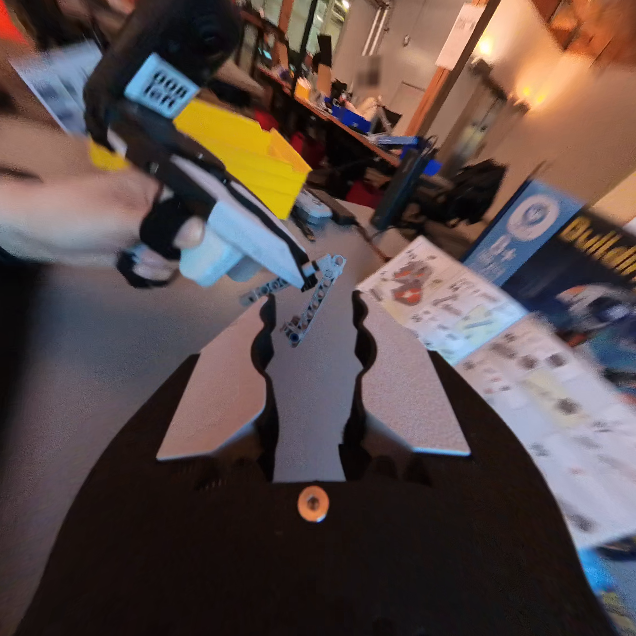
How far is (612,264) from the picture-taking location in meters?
0.24

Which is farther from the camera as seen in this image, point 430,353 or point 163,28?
point 163,28

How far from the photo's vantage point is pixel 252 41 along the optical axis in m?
4.80

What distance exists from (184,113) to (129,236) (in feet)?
1.54

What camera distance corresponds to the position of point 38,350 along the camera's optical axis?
191 mm

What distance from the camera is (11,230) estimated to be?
16.3 cm

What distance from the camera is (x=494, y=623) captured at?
38 mm

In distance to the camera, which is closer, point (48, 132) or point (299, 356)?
point (299, 356)

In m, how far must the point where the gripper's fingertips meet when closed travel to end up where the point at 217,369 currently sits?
0.08

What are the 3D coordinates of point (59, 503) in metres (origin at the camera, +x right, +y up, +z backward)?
(-0.138, -0.099, -0.143)

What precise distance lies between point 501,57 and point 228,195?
7444 mm

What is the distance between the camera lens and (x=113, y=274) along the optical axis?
0.26m

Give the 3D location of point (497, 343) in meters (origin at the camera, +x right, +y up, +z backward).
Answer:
(0.206, -0.030, -0.307)

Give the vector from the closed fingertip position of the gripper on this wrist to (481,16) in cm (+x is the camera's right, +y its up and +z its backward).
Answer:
(149.0, 273.5, -228.1)

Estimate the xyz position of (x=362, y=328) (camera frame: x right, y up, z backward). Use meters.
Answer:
(0.018, -0.004, -0.105)

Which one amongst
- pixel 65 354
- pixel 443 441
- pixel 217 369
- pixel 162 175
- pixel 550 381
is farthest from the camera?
pixel 550 381

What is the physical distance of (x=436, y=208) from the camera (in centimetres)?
275.3

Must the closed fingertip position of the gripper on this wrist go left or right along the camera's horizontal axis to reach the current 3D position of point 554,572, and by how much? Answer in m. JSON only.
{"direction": "right", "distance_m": 0.042}

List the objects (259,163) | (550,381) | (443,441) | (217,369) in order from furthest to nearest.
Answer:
(259,163), (550,381), (217,369), (443,441)

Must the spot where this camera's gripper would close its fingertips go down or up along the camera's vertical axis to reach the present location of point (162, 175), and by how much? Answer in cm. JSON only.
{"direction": "up", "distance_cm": 6.2}

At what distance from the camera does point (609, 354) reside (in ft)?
0.80

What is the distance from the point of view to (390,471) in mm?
58

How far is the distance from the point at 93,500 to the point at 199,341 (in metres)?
0.20

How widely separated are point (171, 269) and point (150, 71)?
12.2cm

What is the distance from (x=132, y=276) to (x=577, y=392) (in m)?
0.41

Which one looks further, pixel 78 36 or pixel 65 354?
pixel 78 36

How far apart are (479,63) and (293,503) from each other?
688.9cm
